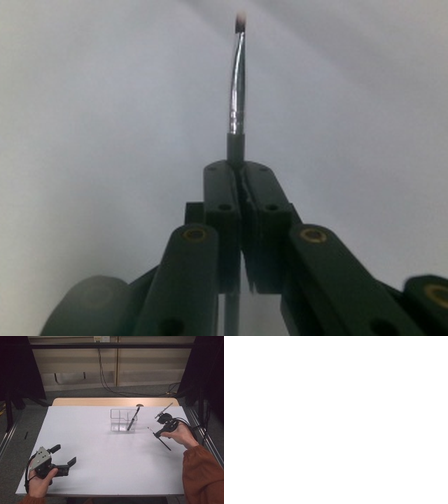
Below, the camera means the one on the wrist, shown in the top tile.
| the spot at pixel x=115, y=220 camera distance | 15.6 centimeters |
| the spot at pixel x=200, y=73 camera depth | 15.7 centimeters |
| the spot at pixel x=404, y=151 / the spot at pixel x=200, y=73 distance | 10.7 centimeters |
